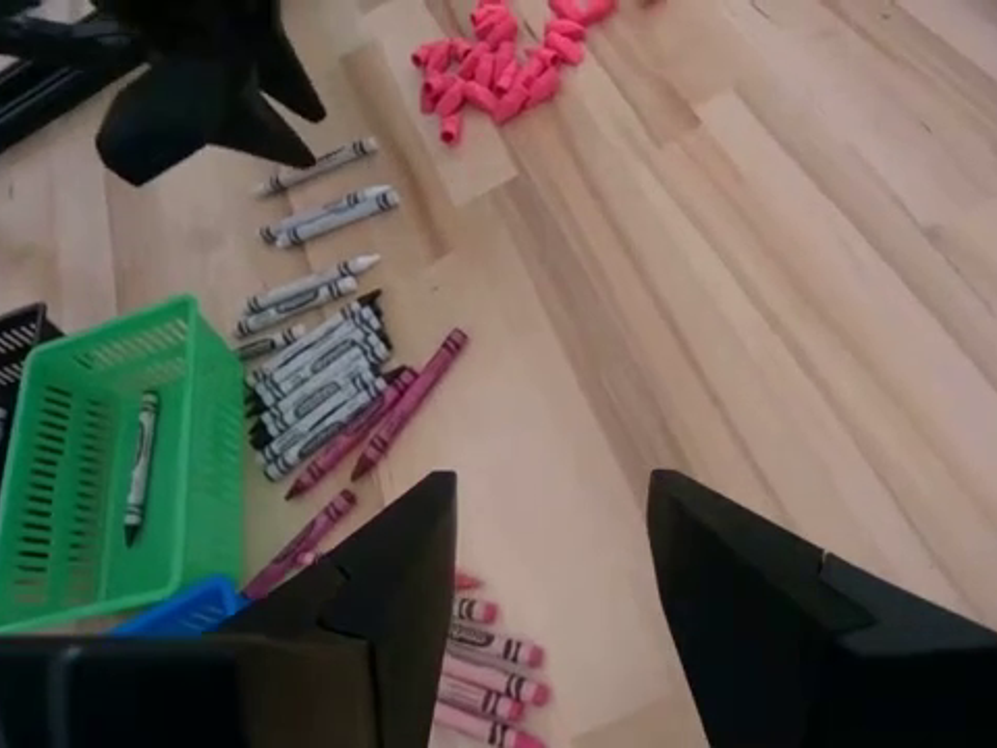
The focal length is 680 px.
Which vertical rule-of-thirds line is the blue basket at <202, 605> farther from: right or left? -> Right.
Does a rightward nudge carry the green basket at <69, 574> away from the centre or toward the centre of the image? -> Toward the centre.
